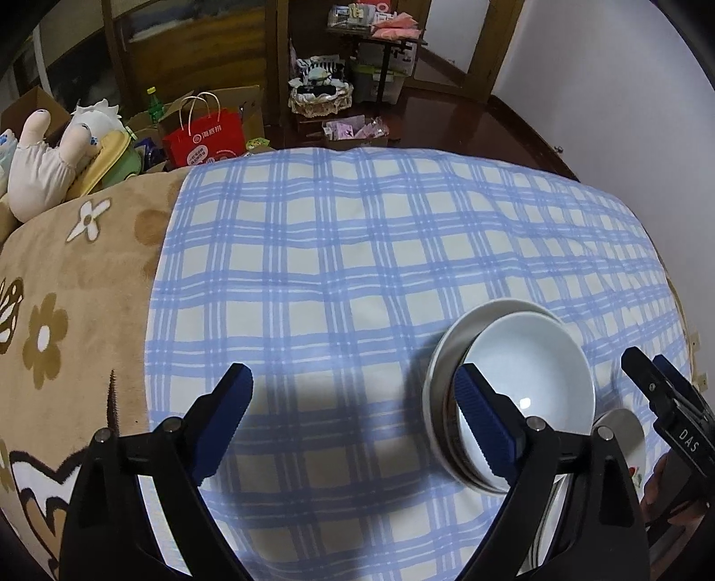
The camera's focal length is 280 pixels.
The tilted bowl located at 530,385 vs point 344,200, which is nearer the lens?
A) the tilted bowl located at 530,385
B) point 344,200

A

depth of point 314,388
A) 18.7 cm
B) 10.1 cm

A

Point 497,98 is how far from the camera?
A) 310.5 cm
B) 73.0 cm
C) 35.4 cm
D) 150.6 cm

D

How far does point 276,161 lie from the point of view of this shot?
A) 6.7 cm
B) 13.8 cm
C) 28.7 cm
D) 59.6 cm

C

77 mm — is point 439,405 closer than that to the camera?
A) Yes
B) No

B

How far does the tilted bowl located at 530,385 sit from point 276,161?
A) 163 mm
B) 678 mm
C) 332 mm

C

